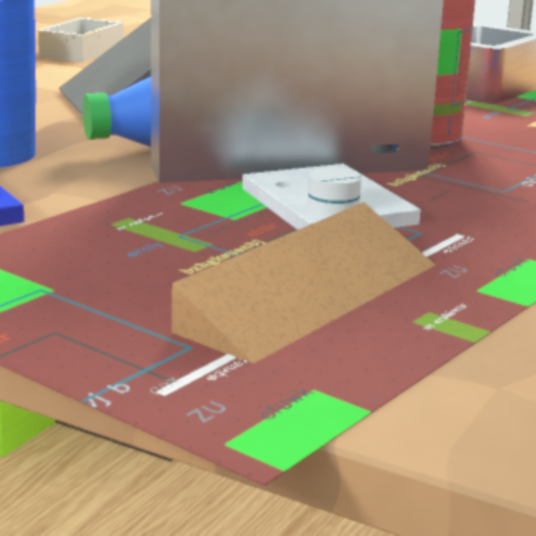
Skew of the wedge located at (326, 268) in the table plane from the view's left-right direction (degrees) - 52°
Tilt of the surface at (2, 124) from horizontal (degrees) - 87°
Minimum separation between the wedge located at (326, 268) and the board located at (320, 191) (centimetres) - 1.6cm
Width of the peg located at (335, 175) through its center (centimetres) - 3.0cm
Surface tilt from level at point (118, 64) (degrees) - 35°
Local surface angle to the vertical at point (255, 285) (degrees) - 63°
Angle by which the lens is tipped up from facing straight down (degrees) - 68°
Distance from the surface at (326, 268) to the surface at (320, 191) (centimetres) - 9.1cm
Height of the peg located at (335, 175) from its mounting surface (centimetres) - 1.8cm
